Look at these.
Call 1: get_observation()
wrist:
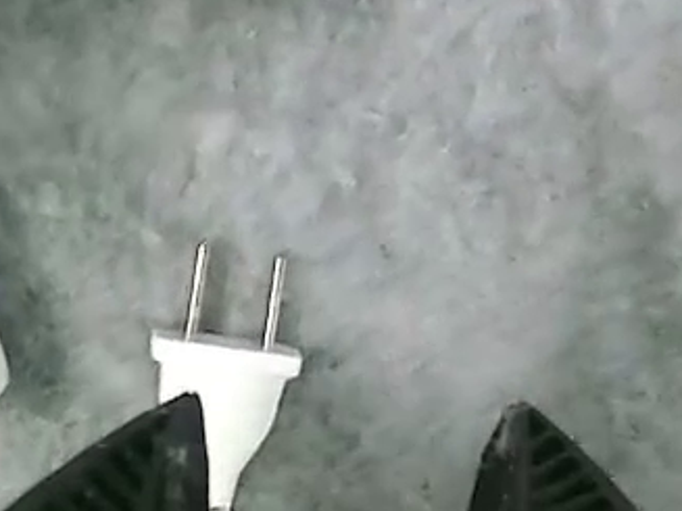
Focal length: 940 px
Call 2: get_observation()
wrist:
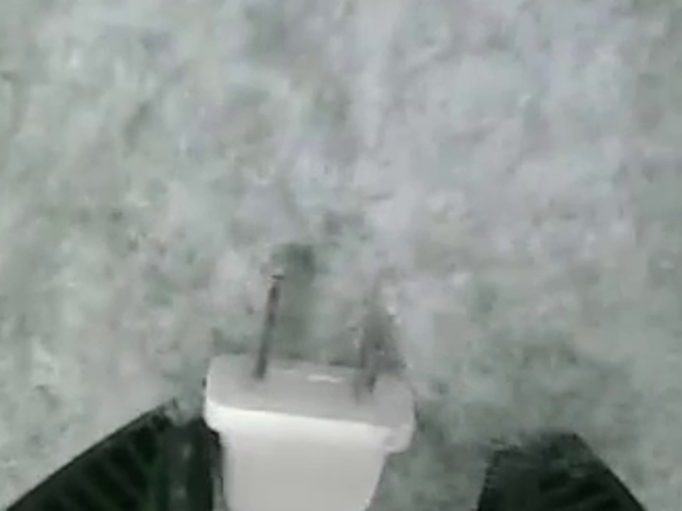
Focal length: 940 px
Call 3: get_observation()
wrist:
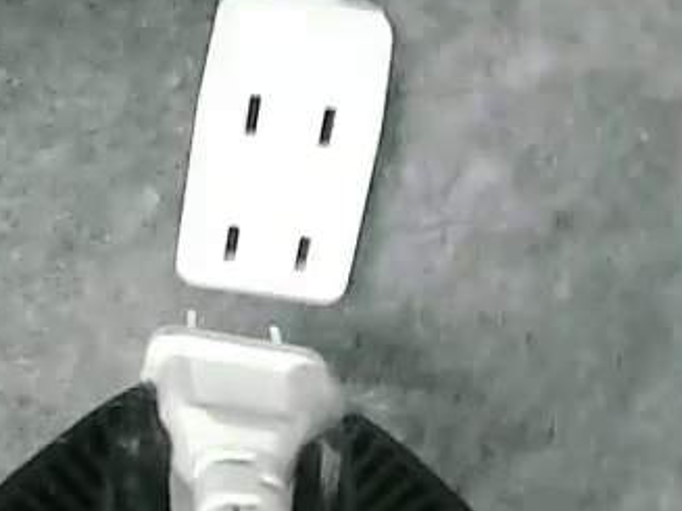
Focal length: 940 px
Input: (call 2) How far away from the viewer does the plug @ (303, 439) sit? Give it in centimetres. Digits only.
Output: 11.8
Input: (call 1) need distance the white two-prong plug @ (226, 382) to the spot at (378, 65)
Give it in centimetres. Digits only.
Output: 6.0
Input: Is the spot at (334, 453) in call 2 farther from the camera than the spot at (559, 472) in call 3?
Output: No.
